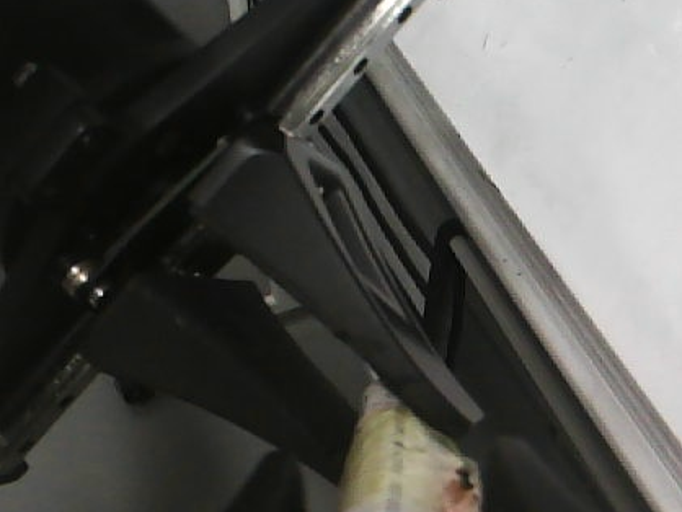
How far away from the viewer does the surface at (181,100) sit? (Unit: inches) 6.1 inches
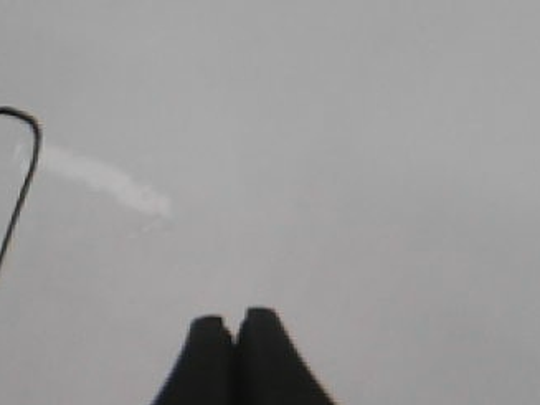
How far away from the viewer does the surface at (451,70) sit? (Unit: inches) 11.7 inches
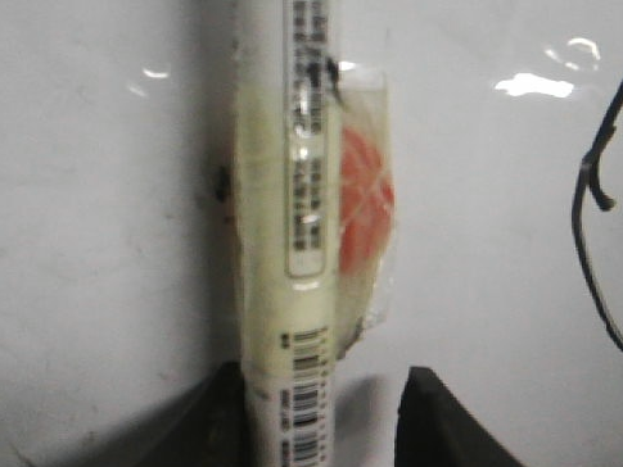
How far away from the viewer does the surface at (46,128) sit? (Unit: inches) 3.8 inches
